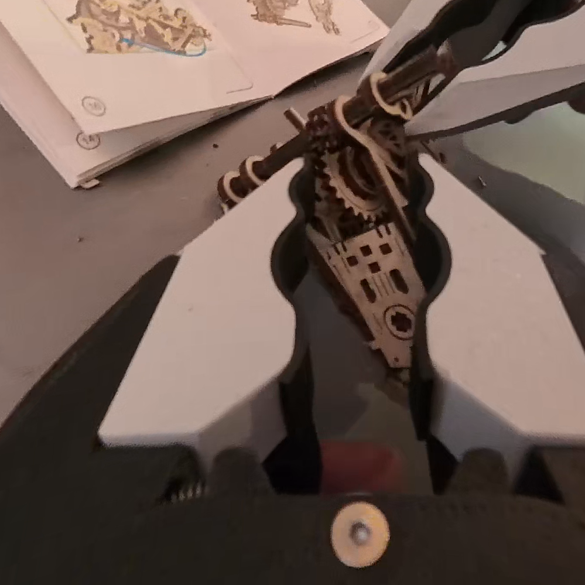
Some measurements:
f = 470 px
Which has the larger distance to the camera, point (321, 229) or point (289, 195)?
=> point (321, 229)
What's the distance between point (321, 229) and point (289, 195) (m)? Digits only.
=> 0.045
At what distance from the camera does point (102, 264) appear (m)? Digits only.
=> 0.150
